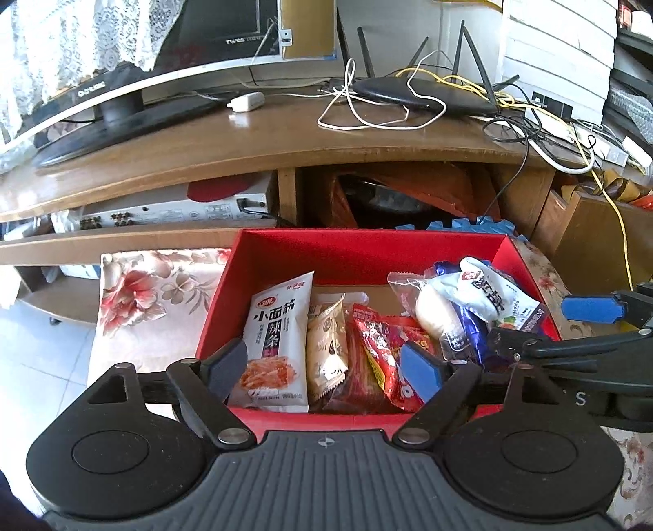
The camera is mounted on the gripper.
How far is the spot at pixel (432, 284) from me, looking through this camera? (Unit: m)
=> 0.240 metres.
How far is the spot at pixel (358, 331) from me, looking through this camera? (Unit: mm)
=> 224 millimetres.
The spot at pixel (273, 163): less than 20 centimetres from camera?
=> No.
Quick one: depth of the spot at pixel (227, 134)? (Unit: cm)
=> 34.1 centimetres.
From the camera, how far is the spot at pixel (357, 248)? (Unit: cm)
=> 29.3 centimetres.
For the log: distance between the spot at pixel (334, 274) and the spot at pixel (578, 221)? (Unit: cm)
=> 37.5 centimetres.
